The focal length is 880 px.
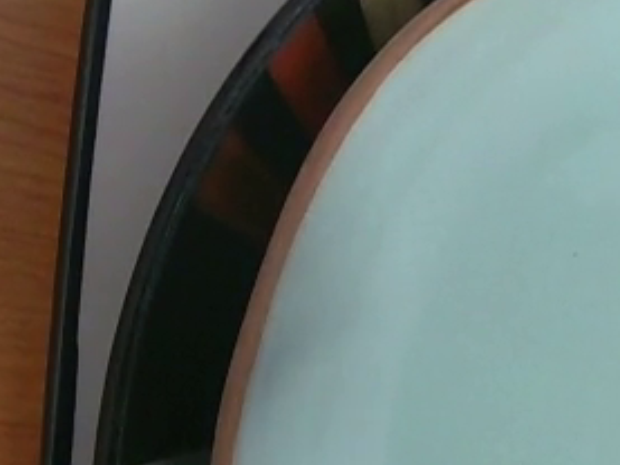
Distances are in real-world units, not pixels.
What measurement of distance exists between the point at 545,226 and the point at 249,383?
63mm

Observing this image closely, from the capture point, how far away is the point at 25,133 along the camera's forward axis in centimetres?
14.4

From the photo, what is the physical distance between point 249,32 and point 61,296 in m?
0.049

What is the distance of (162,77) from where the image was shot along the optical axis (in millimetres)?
133

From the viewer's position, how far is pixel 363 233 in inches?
4.82

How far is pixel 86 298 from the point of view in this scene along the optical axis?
12.8cm

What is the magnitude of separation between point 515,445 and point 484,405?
0.010 meters

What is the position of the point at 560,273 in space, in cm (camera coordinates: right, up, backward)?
(4.3, -0.7, -14.9)

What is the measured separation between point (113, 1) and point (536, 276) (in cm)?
8.0

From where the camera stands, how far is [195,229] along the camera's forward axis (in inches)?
4.56

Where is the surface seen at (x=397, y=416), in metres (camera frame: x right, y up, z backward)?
(0.013, -0.028, -0.133)

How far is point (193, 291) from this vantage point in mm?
115

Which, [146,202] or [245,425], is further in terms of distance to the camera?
[146,202]

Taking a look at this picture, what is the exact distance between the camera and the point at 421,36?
121mm

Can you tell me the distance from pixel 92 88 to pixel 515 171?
6.7 cm

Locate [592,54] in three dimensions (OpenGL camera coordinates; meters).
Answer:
(0.046, 0.029, -0.141)

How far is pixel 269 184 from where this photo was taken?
122mm

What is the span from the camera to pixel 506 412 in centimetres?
14.4

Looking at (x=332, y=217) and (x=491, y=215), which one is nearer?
(x=332, y=217)

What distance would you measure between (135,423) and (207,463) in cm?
1.1
